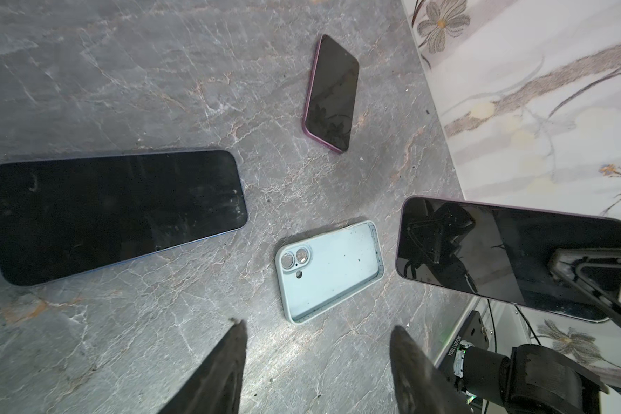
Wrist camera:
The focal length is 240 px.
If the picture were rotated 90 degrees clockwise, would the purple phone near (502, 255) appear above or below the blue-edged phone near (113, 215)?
below
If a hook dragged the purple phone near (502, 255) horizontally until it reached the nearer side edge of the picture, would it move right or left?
right
